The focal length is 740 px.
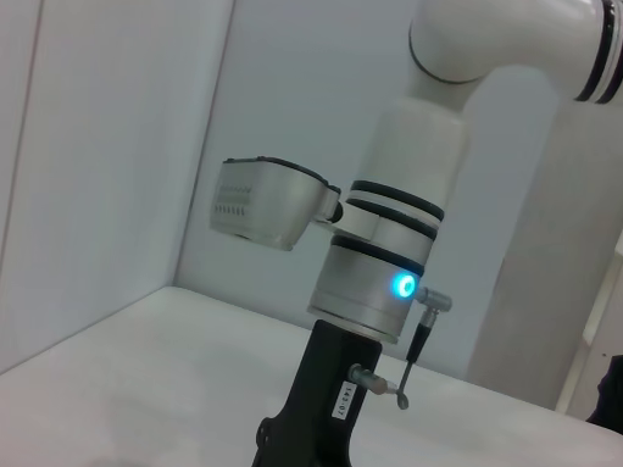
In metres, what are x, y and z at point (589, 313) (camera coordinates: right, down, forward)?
(0.716, 0.209, 1.967)

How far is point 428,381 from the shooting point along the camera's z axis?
86.7 cm

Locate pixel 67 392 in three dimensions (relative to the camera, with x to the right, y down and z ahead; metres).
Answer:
(-0.209, 0.136, 0.629)

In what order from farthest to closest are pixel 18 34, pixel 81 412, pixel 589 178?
pixel 589 178, pixel 81 412, pixel 18 34

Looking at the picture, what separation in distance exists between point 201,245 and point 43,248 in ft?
1.116

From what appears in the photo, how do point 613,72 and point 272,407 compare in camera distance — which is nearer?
point 613,72

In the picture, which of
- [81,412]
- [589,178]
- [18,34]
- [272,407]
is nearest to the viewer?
[18,34]

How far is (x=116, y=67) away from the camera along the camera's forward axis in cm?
65.0

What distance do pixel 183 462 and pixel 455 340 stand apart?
0.442 meters

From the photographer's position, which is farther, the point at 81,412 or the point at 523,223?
the point at 523,223

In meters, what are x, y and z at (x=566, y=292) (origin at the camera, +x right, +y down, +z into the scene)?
(0.656, 0.152, 1.963)

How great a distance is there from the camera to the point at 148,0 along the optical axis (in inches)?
26.39

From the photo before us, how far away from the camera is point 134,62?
0.682 m

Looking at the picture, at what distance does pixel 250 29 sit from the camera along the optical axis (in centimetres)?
88.8

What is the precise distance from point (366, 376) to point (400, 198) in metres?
0.097

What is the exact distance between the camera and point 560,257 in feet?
6.388

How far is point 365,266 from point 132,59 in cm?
38.4

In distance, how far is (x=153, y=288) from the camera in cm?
91.6

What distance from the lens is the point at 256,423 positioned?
0.661m

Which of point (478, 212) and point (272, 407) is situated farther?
point (478, 212)

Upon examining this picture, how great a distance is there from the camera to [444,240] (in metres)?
0.898

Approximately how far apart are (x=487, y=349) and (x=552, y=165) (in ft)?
1.690

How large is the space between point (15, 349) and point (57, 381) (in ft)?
0.150
